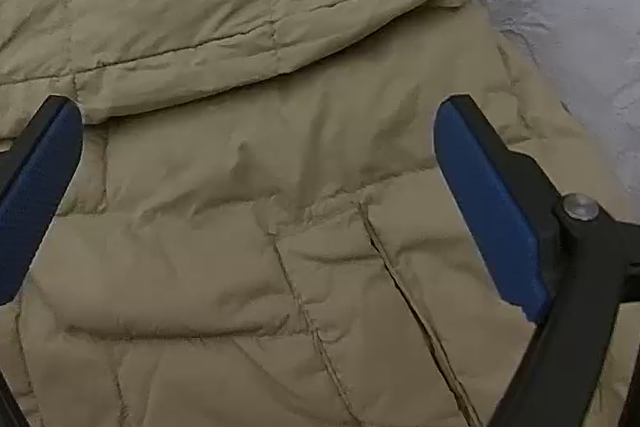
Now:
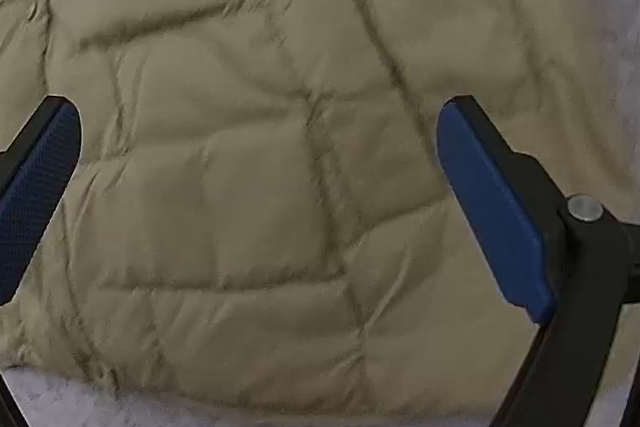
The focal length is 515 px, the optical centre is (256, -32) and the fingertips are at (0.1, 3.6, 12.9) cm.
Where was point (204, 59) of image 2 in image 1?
[233, 380]
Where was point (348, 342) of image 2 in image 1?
out of view
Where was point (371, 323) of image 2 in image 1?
out of view
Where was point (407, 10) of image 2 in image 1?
[482, 344]
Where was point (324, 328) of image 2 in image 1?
out of view
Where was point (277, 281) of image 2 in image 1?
out of view
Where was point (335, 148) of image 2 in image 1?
out of view
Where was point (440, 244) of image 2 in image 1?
out of view
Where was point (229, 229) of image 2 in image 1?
out of view
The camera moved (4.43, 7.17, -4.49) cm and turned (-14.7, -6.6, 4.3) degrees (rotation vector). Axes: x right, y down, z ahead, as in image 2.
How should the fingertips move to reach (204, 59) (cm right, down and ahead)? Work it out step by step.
In image 1: (233, 380)
Lens distortion: too large to triangulate
Depth by eye ≈ 22.5 cm
Right of the camera = (x − centre x) × depth / focal length = (204 − 256) × 22.5 / 515 = -2.3 cm
Down from the camera = (y − centre y) × depth / focal length = (59 − (-32)) × 22.5 / 515 = 4.0 cm
From the fingertips = (right, down, depth) − fingertips = (-2.3, 4.0, 22.5) − (0.1, 3.6, 12.9) = (-2.4, 0.4, 9.6) cm
Would the fingertips close on that exact spot? no
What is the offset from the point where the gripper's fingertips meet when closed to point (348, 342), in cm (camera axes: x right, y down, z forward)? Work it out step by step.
In image 1: out of view, so can't triangulate
Depth by eye ≈ 16.6 cm
Right of the camera ≈ 3.7 cm
Down from the camera ≈ 15.2 cm
From the fingertips = (right, down, depth) − fingertips = (3.7, 15.2, 16.6) − (0.1, 3.6, 12.9) = (3.6, 11.6, 3.7) cm
Would the fingertips close on that exact spot? no
